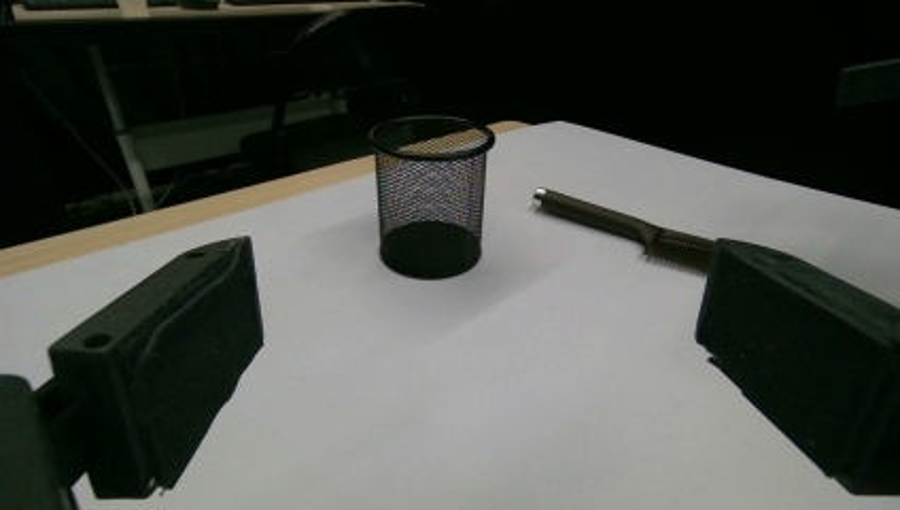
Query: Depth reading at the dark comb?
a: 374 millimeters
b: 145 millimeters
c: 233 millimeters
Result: a
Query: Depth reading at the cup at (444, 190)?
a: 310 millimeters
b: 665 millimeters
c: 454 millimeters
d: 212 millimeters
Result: a
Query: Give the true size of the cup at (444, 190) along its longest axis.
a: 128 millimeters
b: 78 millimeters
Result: a
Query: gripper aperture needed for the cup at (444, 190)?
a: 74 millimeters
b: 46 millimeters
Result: a
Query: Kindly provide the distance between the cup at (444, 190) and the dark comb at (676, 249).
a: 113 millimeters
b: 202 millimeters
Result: b
